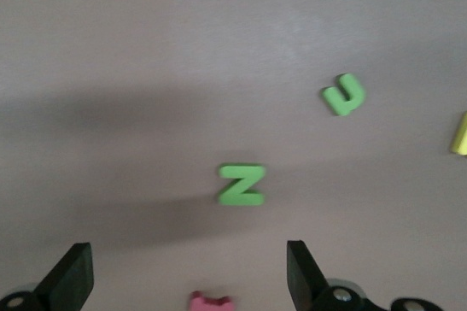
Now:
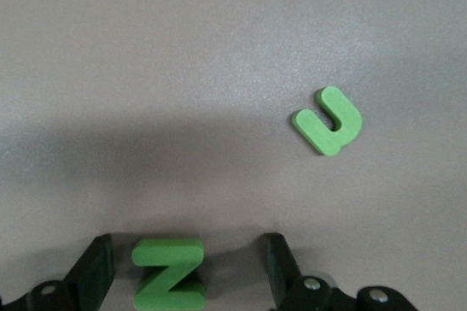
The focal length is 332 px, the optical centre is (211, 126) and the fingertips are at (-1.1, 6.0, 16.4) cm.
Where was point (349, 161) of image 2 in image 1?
[356, 120]
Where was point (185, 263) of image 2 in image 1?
[253, 176]
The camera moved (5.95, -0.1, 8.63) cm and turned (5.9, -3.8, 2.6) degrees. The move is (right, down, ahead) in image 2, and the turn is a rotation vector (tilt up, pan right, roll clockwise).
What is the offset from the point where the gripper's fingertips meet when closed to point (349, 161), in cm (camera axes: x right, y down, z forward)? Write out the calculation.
Same point in image 1: (356, 120)
Lens distortion: small
Corrected for the turn = (356, 120) rotated by (-5.9, 3.8, -2.6) degrees = (384, 147)
Parallax in x = 384 - 349 = 35 px
Pixels from centre = 384 - 211 = 173 px
Depth = (focal length × move right - pixels from centre × move ahead) / parallax = (332 × 5.95 - 173 × 8.63) / 35 = (1975.4 - 1492.99) / 35 = 482.41 / 35 = 13.8 cm
Right of the camera = (x - centre x) × depth / focal length = (349 - 211) × 13.8 / 332 = 5.7 cm
Down from the camera = (y - centre y) × depth / focal length = (161 - 126) × 13.8 / 332 = 1.5 cm
From the fingertips = (right, down, depth) - fingertips = (5.7, 1.5, 13.8) - (-1.1, 6.0, 16.4) = (6.8, -4.5, -2.6) cm
Between the fingers? no
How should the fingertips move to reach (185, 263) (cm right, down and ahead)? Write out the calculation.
Same point in image 1: (253, 176)
Lens distortion: small
Corrected for the turn = (253, 176) rotated by (-5.9, 3.8, -2.6) degrees = (280, 210)
Parallax in x = 280 - 185 = 95 px
Pixels from centre = 280 - 211 = 69 px
Depth = (focal length × move right - pixels from centre × move ahead) / parallax = (332 × 5.95 - 69 × 8.63) / 95 = (1975.4 - 595.47) / 95 = 1379.93 / 95 = 14.5 cm
Right of the camera = (x - centre x) × depth / focal length = (185 - 211) × 14.5 / 332 = -1.1 cm
Down from the camera = (y - centre y) × depth / focal length = (263 - 126) × 14.5 / 332 = 6.0 cm
From the fingertips = (right, down, depth) - fingertips = (-1.1, 6.0, 14.5) - (-1.1, 6.0, 16.4) = (0.0, 0.0, -1.9) cm
Between the fingers? yes
